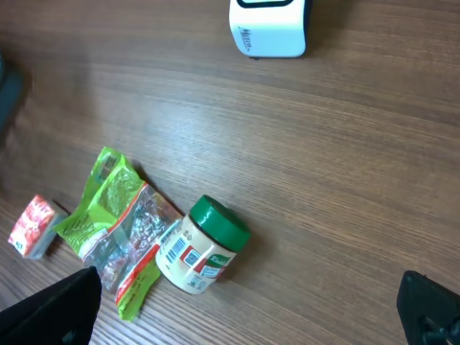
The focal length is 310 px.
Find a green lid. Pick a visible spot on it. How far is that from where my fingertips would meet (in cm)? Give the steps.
Where the fingertips would meet: at (248, 285), depth ~ 9.5 cm
Green lid: at (220, 224), depth ~ 29.7 cm
Ahead = object depth - fingertip depth = 29.7 - 9.5 = 20.2 cm
Right of the fingertips ~ -2.7 cm
Down from the fingertips ~ 1.6 cm
Total distance = sqrt(ahead**2 + right**2 + down**2) = sqrt(20.2**2 + (-2.7)**2 + 1.6**2) = 20.4 cm
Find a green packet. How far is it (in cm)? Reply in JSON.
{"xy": [121, 220], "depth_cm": 38.6}
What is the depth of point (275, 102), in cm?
38.5
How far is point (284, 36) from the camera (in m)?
0.36
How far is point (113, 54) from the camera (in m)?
0.50
